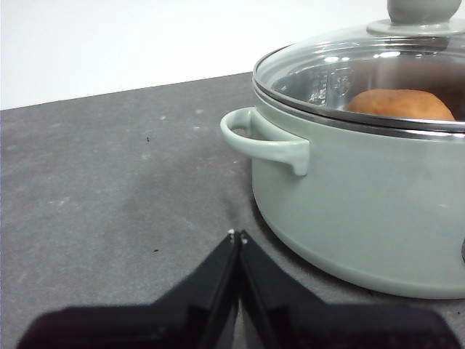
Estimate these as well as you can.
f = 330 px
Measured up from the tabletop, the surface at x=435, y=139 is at 13.5 cm.
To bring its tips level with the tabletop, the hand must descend 11.9 cm.
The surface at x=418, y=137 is 13.5 cm above the tabletop.
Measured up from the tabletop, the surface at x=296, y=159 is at 11.1 cm.
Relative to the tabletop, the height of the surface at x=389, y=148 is 12.8 cm.
